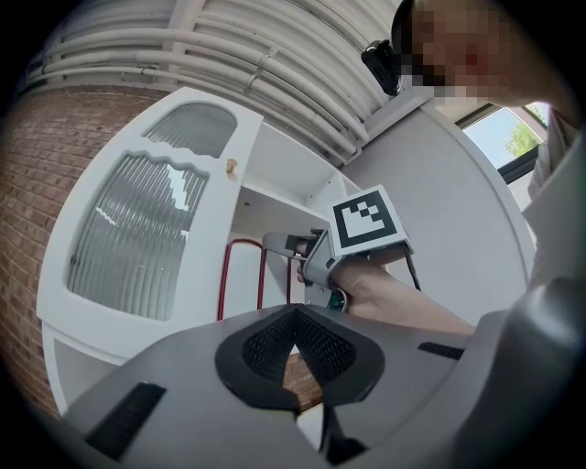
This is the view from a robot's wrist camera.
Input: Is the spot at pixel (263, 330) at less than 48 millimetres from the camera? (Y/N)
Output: N.
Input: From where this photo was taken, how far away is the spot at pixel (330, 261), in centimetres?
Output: About 12.4 centimetres.
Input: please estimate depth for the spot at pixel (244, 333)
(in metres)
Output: About 0.062 metres.
